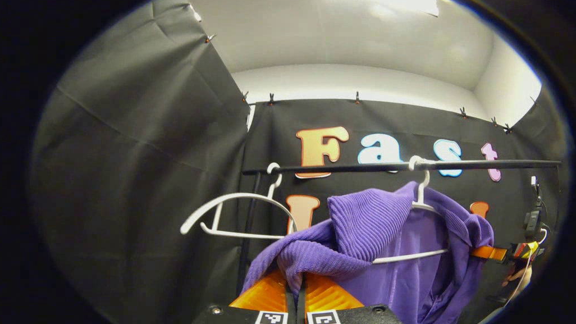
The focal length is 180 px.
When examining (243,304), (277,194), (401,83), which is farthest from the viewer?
(401,83)

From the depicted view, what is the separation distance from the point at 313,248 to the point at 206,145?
69.6 cm

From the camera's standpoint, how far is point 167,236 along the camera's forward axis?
41.4 centimetres

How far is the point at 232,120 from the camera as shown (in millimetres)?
920

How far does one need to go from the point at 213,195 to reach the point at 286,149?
472mm

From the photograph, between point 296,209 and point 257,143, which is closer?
point 296,209

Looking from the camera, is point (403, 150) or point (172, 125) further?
point (403, 150)

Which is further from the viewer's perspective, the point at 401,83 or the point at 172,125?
the point at 401,83

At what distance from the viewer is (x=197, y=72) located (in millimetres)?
629

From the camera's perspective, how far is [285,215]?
2.641 ft

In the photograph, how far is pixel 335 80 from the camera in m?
2.35

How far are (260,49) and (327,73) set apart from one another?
1.19 metres

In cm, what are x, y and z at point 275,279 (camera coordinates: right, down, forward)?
(-1.0, 9.3, 10.1)

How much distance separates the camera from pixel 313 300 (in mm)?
73

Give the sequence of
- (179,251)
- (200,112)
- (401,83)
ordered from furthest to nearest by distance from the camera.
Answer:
(401,83), (200,112), (179,251)

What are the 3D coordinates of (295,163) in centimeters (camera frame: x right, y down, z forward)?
(3.5, 0.6, 90.5)

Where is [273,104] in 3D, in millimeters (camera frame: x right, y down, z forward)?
(-103, -460, 1196)

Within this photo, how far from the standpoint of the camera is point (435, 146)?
67.4 centimetres

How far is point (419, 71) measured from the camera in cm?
203.6

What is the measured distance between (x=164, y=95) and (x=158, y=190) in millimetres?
353

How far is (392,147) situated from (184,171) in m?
0.90

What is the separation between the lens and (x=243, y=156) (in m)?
0.97

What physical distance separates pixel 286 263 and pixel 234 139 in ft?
2.90
